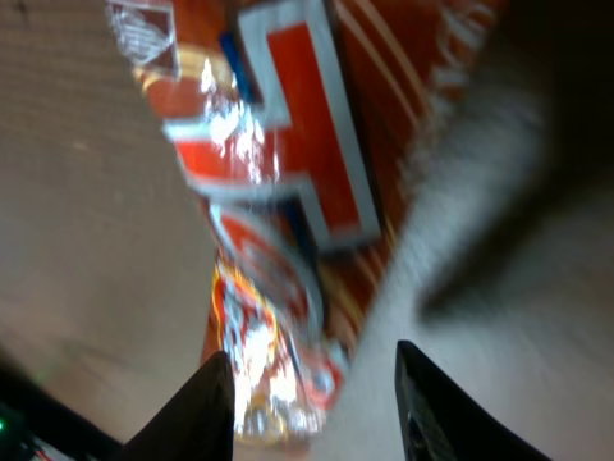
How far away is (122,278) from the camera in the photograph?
161mm

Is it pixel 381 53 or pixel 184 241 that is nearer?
pixel 381 53

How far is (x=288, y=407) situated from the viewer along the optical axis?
11.7cm

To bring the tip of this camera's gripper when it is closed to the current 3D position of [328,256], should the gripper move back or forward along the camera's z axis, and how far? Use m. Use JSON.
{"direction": "back", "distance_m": 0.019}

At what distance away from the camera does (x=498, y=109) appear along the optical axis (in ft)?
0.21

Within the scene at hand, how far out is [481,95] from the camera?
0.07m

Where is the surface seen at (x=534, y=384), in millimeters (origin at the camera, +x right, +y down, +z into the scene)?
(53, 36, 98)

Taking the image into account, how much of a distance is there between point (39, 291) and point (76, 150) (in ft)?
0.43

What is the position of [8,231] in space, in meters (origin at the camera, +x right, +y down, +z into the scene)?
(-0.135, 0.000, 0.184)

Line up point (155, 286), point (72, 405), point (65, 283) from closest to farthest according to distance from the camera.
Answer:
point (155, 286) < point (65, 283) < point (72, 405)

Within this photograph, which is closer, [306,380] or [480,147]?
[480,147]

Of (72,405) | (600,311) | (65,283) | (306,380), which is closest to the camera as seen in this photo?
(600,311)

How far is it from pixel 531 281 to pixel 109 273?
0.15 m

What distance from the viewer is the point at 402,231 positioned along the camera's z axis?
8.8 cm

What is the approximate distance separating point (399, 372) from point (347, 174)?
0.04 meters

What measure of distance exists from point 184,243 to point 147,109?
43mm

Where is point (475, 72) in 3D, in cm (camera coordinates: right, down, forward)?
(2.6, -2.4, 6.3)

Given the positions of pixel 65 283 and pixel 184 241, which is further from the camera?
pixel 65 283

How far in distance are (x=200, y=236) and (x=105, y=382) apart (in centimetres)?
20.0

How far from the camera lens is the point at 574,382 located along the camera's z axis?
92 mm

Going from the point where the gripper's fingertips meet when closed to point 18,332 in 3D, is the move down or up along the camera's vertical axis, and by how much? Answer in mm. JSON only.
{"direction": "down", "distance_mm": 37}

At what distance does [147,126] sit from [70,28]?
0.03 metres

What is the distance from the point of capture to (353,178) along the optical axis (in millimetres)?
65

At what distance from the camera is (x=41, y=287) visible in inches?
8.23

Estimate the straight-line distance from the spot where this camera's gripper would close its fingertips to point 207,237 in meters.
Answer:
0.05

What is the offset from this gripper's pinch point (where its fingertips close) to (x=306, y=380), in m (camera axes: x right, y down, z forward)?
(0.001, 0.005, 0.014)

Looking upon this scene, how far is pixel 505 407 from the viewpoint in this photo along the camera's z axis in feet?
0.35
